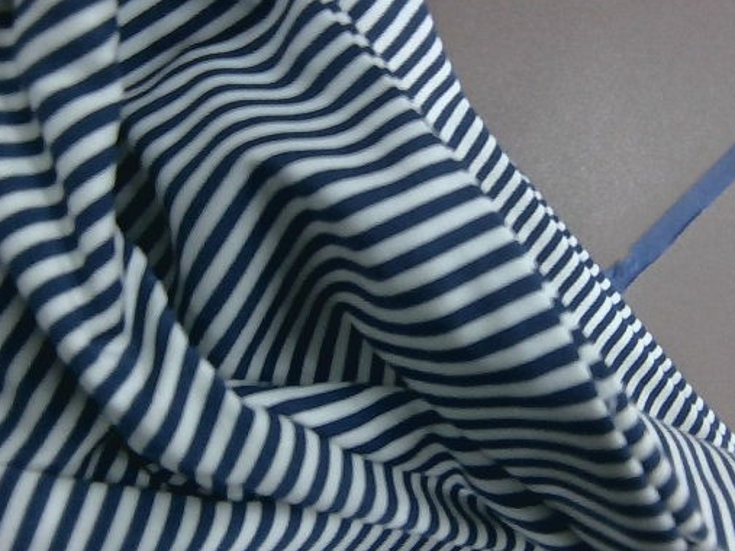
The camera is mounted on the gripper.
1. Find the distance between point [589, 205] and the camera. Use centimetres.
20.7 centimetres
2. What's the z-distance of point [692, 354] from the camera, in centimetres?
22.7 centimetres
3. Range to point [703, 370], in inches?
9.0 inches
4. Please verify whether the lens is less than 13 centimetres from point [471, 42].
No
